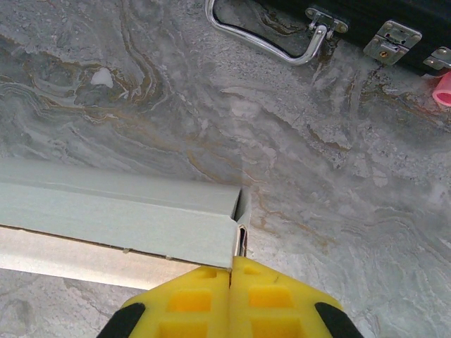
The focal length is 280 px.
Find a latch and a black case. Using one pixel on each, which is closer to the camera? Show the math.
Latch: pixel (395, 39), depth ≈ 19.5 cm
Black case: pixel (428, 17), depth ≈ 17.5 cm
Comparison: 17.5 < 19.5
Closer: black case
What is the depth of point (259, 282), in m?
0.074
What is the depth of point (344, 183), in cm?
22.5
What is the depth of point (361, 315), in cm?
21.2
